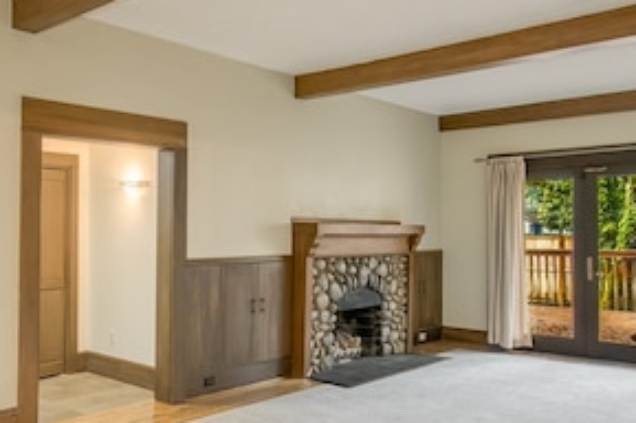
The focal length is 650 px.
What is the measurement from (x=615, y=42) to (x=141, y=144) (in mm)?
3396

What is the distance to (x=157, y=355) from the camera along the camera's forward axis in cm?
520

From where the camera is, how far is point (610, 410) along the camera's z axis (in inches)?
211

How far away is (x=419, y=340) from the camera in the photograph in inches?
322

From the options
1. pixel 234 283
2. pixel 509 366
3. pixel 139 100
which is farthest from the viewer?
pixel 509 366

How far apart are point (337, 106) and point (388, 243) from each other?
1.60 metres

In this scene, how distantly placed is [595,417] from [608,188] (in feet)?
10.4

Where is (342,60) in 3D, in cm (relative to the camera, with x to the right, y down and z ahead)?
(18, -132, 578)

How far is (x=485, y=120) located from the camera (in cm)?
829

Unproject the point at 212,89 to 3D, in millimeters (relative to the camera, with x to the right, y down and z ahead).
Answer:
(-910, -1028, 5419)

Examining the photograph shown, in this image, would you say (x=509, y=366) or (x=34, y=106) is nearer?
(x=34, y=106)

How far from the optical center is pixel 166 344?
510 cm

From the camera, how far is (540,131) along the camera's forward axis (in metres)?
7.98

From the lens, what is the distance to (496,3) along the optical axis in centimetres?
441

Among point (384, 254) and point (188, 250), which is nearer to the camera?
point (188, 250)

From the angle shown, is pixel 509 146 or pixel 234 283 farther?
pixel 509 146

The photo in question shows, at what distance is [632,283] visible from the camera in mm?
7377

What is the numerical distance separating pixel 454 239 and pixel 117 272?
177 inches

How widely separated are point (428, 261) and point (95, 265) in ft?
13.9

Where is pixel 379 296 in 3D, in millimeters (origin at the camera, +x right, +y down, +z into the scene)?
(631, 926, 7249)

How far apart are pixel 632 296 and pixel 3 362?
6316 millimetres

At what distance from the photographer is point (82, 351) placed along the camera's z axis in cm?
611

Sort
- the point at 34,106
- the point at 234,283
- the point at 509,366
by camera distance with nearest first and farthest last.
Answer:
the point at 34,106, the point at 234,283, the point at 509,366
